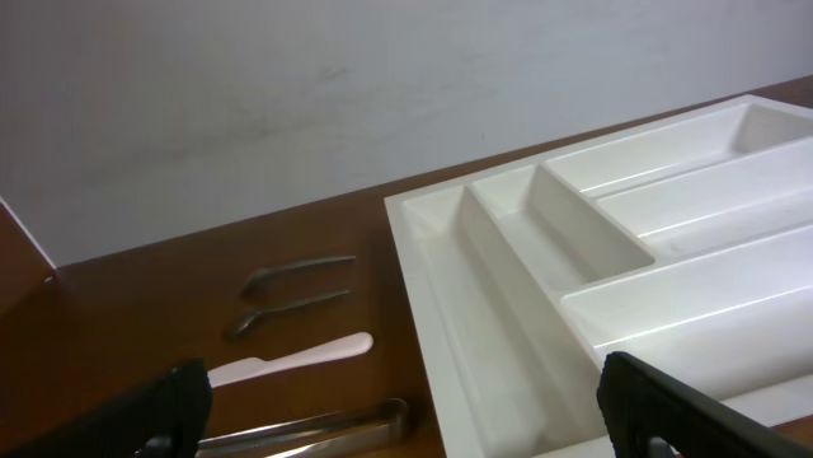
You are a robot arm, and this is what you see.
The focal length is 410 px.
Input: Hey, if I nudge the gripper 0.05 m forward, are the fingertips going to end up past the metal utensil at (371, 428)?
Output: no
Input: From the camera's view, compared with the pale plastic utensil at (351, 345), is the tray at (625, 242) right or left?
Output: right
Input: If the tray at (625, 242) had to go to where the metal utensil at (371, 428) is, what would the move be in the camera's left/right, up/down and forward/back directions? [meters]
Output: left 0.187 m, down 0.121 m and back 0.038 m
Input: Will the fingertips go beyond the pale plastic utensil at (351, 345) if the gripper is pushed forward 0.4 m?
Output: yes
Input: Compared to the pale plastic utensil at (351, 345), is the metal utensil at (371, 428) down or up on screen?
Output: down
